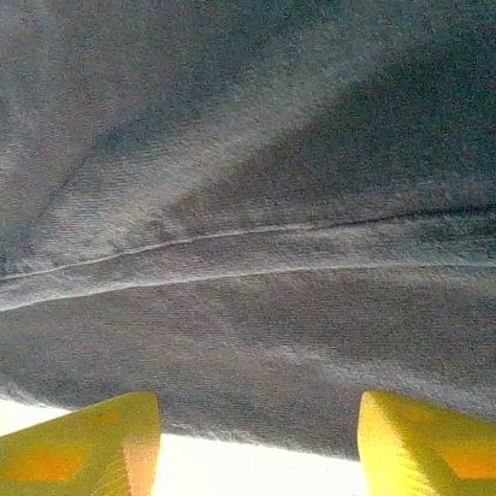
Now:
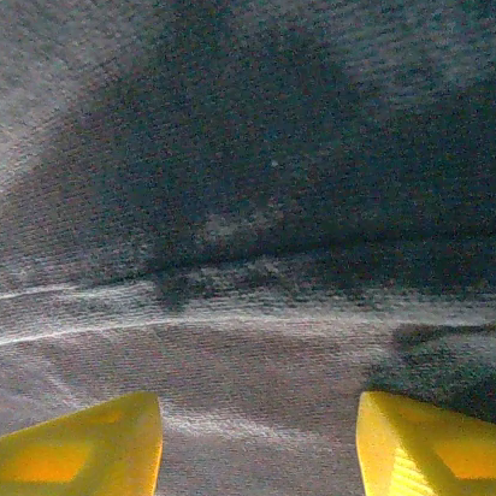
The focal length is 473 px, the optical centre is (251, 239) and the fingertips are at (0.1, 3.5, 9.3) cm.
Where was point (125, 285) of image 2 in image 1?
[364, 227]
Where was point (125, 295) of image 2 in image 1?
[359, 236]
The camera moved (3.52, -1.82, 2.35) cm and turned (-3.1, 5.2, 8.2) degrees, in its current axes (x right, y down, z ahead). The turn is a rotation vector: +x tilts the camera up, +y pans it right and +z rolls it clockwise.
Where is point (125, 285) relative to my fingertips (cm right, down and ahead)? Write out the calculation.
Match in image 1: (364, 227)
Lens distortion: small
Corrected for the turn = (364, 227) rotated by (3.1, -5.2, -8.2) degrees = (315, 189)
Parallax in x = 315 - 125 = 190 px
Pixels from centre = 315 - 251 = 64 px
Depth = (focal length · move right - pixels from centre · move ahead) / parallax = (473 · 3.52 - 64 · 2.35) / 190 = (1664.96 - 150.4) / 190 = 1514.56 / 190 = 8.0 cm
Right of the camera = (x - centre x) · depth / focal length = (125 - 251) · 8.0 / 473 = -2.1 cm
Down from the camera = (y - centre y) · depth / focal length = (285 - 239) · 8.0 / 473 = 0.8 cm
Offset = (right, down, depth) - fingertips = (-2.1, 0.8, 8.0) - (0.1, 3.5, 9.3) = (-2.2, -2.7, -1.3) cm
If I closed now, would that point be between the fingertips? no
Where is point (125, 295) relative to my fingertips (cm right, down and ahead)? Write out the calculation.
Match in image 1: (359, 236)
Lens distortion: small
Corrected for the turn = (359, 236) rotated by (3.1, -5.2, -8.2) degrees = (312, 199)
Parallax in x = 312 - 125 = 187 px
Pixels from centre = 312 - 251 = 61 px
Depth = (focal length · move right - pixels from centre · move ahead) / parallax = (473 · 3.52 - 61 · 2.35) / 187 = (1664.96 - 143.35) / 187 = 1521.61 / 187 = 8.1 cm
Right of the camera = (x - centre x) · depth / focal length = (125 - 251) · 8.1 / 473 = -2.2 cm
Down from the camera = (y - centre y) · depth / focal length = (295 - 239) · 8.1 / 473 = 1.0 cm
Offset = (right, down, depth) - fingertips = (-2.2, 1.0, 8.1) - (0.1, 3.5, 9.3) = (-2.3, -2.5, -1.2) cm
If I closed now, would that point be between the fingertips? no
